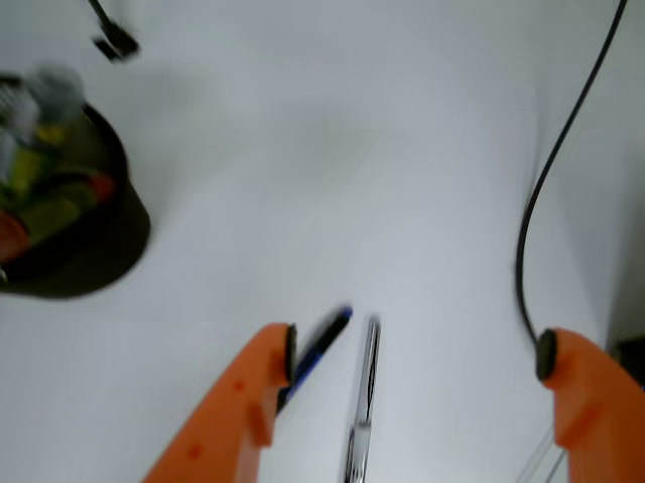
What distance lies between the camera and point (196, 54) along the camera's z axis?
264 millimetres

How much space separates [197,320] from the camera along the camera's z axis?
229mm

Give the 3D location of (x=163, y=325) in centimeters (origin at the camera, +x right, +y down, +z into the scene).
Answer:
(-11.0, 5.0, 22.2)

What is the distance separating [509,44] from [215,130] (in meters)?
0.351

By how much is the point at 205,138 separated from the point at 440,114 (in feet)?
0.731

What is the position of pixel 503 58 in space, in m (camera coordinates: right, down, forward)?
(0.190, -0.212, 0.385)

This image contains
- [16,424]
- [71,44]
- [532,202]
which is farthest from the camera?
[532,202]

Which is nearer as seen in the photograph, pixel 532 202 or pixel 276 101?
pixel 276 101

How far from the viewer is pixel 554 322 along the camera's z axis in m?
0.336

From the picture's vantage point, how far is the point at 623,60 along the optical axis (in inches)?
17.85

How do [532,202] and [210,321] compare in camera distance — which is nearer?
[210,321]

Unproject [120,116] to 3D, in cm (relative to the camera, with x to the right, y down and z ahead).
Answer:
(-14.6, -9.0, 23.6)

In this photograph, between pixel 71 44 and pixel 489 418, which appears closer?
pixel 71 44

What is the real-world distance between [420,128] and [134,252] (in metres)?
0.262

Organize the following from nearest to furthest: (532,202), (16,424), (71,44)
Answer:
(16,424) < (71,44) < (532,202)

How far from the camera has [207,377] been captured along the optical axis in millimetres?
226

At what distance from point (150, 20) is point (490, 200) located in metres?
0.327

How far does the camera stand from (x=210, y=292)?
9.26 inches

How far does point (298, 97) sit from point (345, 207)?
101 mm

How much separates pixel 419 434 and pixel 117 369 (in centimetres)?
22.0

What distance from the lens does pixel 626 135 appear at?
437 mm

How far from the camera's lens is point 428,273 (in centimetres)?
29.8

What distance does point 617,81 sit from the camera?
44.4 centimetres
